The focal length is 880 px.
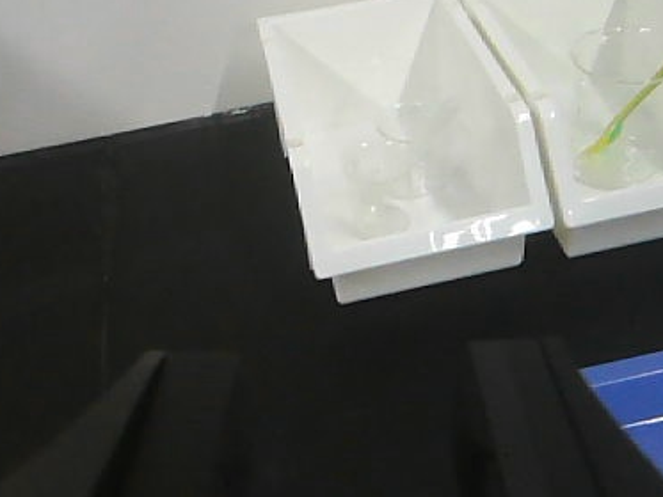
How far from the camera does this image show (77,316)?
0.617 meters

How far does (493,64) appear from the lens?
22.81 inches

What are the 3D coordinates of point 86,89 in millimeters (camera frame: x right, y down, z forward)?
(-207, -135, 740)

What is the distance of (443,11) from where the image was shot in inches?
25.68

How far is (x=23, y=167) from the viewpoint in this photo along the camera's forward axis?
0.751m

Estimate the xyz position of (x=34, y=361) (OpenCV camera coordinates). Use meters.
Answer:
(-0.195, 0.074, 0.593)

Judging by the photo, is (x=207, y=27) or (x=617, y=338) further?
(x=207, y=27)

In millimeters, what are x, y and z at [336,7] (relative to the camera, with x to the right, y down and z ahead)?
(4, -186, 666)

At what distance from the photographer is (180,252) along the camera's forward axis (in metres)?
0.650

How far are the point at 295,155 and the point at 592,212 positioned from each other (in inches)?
7.33

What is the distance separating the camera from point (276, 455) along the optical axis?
1.690ft

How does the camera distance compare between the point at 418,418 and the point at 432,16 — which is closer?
the point at 418,418

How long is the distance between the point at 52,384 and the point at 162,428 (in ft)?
1.651

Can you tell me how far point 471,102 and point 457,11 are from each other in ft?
0.273

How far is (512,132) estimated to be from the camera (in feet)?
1.781

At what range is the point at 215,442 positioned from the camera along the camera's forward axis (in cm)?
10.0

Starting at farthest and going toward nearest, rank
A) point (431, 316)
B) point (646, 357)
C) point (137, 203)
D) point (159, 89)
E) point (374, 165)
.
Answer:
point (159, 89) → point (137, 203) → point (374, 165) → point (431, 316) → point (646, 357)

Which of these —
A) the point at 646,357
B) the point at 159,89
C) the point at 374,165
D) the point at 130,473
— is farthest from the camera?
the point at 159,89

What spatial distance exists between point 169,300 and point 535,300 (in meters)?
0.249

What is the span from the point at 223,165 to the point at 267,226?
89 millimetres

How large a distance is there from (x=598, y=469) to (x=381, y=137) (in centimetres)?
59.7

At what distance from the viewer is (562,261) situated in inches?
23.26

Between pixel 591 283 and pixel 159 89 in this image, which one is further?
pixel 159 89
